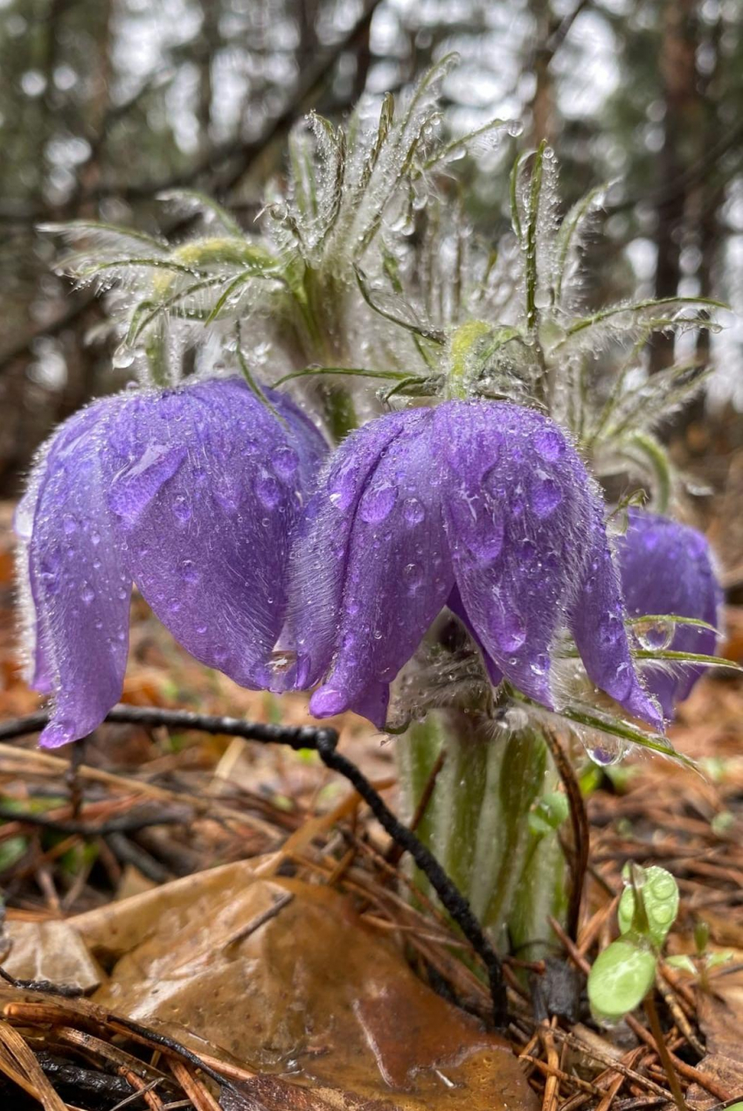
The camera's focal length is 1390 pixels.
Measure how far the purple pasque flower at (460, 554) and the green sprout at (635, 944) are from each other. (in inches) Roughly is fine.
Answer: approx 2 in
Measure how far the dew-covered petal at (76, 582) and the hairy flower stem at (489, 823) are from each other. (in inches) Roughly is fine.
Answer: approx 3 in
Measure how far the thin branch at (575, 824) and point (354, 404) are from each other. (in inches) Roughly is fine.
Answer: approx 3 in
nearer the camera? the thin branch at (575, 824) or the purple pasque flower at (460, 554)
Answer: Closer: the purple pasque flower
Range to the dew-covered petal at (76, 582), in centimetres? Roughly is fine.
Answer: Approximately 17 cm.
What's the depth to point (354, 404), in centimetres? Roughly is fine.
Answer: Depth: 21 cm.
